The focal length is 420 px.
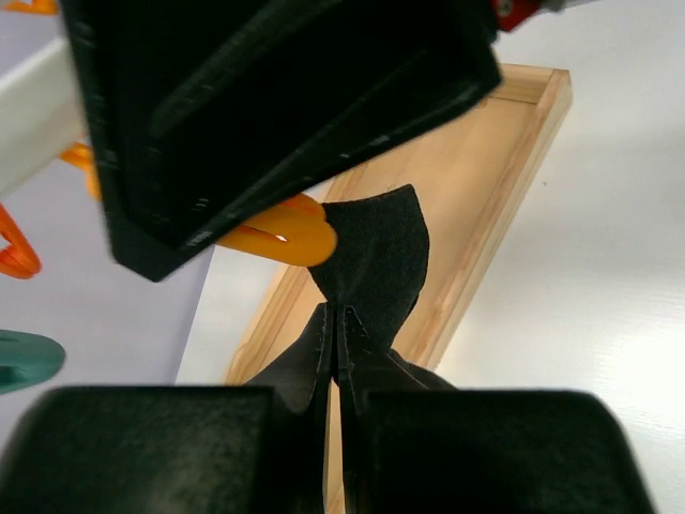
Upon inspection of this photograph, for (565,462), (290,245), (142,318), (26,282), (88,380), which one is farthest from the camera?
(142,318)

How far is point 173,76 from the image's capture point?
6.2 centimetres

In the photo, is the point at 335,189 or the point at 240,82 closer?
the point at 240,82

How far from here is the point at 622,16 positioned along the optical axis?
47.0cm

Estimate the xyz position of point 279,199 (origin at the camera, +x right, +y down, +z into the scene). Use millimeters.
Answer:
(-12, -12, 80)

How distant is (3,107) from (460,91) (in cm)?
8.3

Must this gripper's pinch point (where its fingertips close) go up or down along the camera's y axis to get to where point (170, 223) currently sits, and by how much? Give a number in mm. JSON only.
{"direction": "up", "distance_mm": 27}

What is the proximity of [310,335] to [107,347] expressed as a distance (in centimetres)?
59.5

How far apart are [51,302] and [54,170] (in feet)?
0.549

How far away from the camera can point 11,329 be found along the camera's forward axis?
494 mm

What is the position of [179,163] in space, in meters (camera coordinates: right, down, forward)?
(-0.029, -0.017, 0.072)

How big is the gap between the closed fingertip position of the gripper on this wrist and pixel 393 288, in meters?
0.037

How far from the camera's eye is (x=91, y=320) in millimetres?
571

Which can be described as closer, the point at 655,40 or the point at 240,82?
the point at 240,82

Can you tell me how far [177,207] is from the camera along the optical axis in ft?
0.261

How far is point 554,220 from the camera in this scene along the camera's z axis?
1.449ft

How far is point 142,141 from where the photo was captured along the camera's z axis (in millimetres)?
68

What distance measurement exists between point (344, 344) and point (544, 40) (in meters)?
0.561

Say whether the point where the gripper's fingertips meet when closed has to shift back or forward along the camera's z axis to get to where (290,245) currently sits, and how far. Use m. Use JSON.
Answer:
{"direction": "back", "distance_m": 0.040}

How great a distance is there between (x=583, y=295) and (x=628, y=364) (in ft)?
0.238

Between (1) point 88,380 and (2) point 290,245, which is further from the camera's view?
(1) point 88,380

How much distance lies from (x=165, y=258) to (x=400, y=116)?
0.056m

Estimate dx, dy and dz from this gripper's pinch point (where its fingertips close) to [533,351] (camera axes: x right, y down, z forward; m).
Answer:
(0.191, 0.071, 0.265)

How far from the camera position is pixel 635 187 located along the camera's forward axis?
16.16 inches

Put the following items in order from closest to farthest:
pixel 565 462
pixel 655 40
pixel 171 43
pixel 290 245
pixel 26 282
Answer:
pixel 565 462 → pixel 171 43 → pixel 290 245 → pixel 655 40 → pixel 26 282

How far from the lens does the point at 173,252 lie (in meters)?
0.086

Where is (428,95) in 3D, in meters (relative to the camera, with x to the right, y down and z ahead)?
(0.013, -0.026, 0.065)
